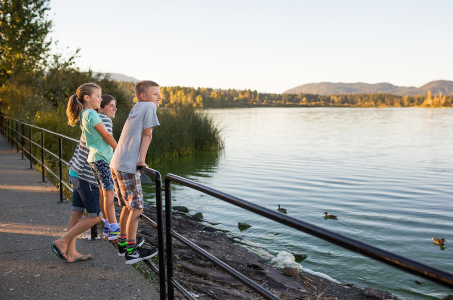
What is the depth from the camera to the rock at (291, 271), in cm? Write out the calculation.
Edge pixels: (282, 270), (299, 272)
Real size parallel to the image plane: about 25.4 cm
Apparent size = sqrt((299 - 282)^2 + (272 - 270)^2) = 17 px
Focal length: about 400 px
Distance = focal length * real size / apparent size = 400 * 25.4 / 17 = 597.6 cm
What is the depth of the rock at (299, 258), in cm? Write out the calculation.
Edge pixels: (292, 255), (307, 255)
Real size parallel to the image plane: about 25.9 cm
Apparent size = 307 - 292 = 15 px
Distance = focal length * real size / apparent size = 400 * 25.9 / 15 = 690.7 cm
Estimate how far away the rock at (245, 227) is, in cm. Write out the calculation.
Edge pixels: (237, 224), (251, 226)
Real size parallel to the image plane: about 31.3 cm
Apparent size = sqrt((251 - 237)^2 + (226 - 224)^2) = 14 px
Distance = focal length * real size / apparent size = 400 * 31.3 / 14 = 894.3 cm
